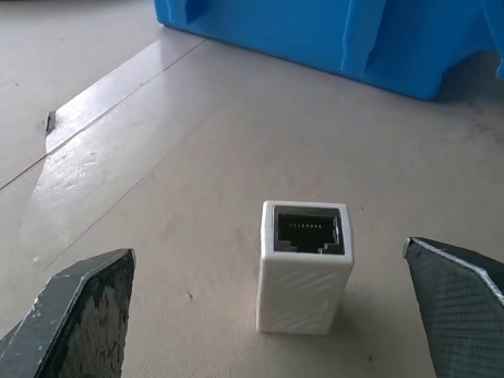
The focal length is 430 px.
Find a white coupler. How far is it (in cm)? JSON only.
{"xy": [306, 264], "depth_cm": 9.9}
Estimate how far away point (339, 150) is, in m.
0.179
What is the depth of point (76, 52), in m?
0.243
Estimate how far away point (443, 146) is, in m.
0.176
